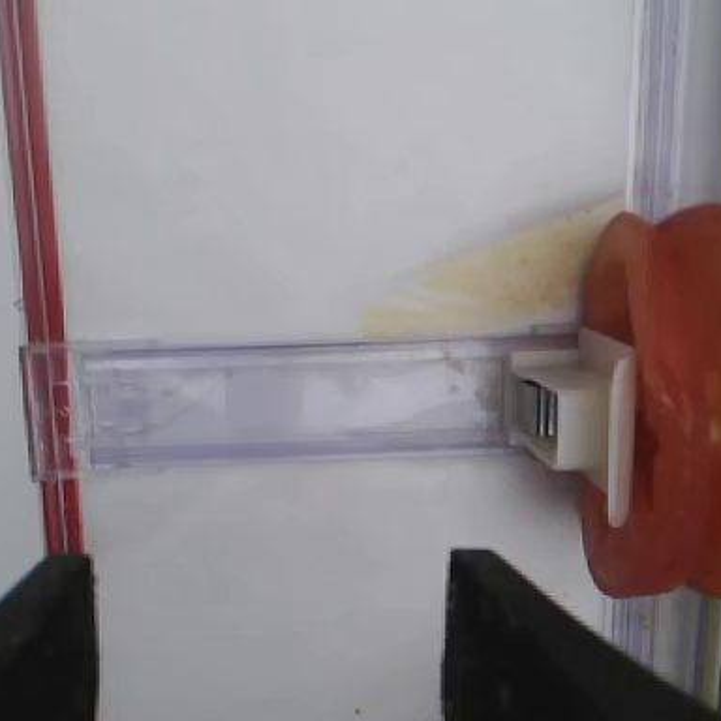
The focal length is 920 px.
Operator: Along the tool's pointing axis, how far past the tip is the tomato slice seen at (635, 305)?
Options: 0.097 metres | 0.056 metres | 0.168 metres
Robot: 0.097 metres
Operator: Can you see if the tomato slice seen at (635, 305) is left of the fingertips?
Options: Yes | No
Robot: No
